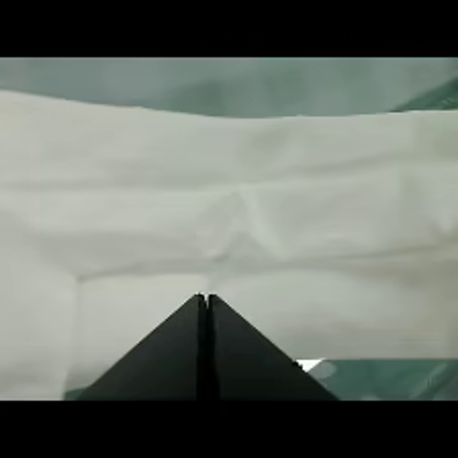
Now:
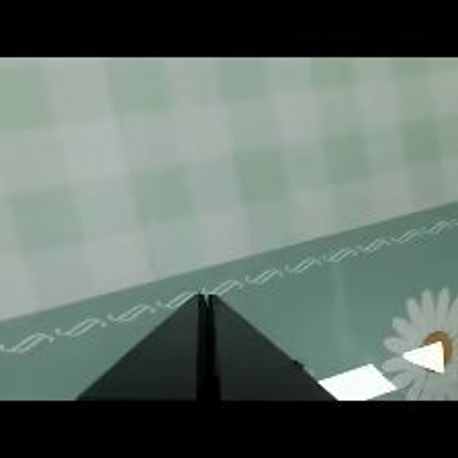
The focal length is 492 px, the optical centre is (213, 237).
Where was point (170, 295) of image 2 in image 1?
out of view
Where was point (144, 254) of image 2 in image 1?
out of view
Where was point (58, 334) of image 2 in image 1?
out of view
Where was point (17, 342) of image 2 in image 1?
out of view
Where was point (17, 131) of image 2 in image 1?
out of view
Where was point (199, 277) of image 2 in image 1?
out of view
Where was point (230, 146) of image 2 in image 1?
out of view
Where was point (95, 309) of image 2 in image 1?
out of view
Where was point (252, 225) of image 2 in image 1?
out of view
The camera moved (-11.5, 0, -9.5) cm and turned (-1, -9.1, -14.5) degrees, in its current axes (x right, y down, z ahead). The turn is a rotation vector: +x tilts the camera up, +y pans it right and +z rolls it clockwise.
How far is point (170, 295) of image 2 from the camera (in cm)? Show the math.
Match in image 1: out of view, so can't triangulate
Estimated depth ≈ 35.3 cm
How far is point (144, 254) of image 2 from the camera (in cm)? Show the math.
Match in image 1: out of view, so can't triangulate
Estimated depth ≈ 34.3 cm
